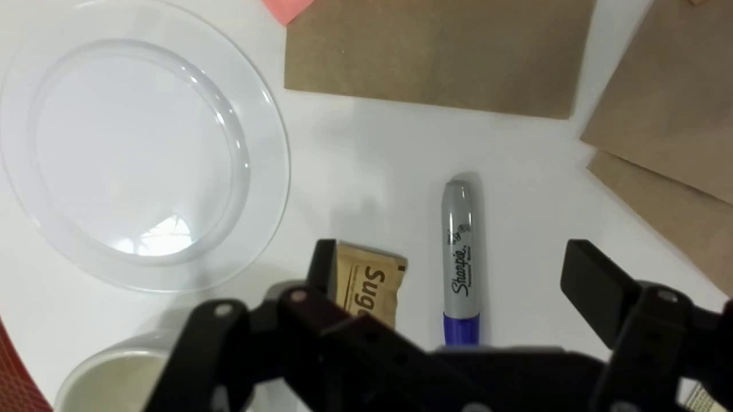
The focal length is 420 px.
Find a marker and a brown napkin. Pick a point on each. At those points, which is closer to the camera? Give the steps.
Marker: pixel (461, 309), depth: about 25.1 cm
Brown napkin: pixel (484, 55), depth: about 22.2 cm
Comparison: 22.2 < 25.1
Closer to the camera: brown napkin
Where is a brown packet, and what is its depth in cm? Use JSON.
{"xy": [370, 270], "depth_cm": 26.5}
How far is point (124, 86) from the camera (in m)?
0.245
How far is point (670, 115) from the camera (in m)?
0.225
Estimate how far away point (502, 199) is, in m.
0.250
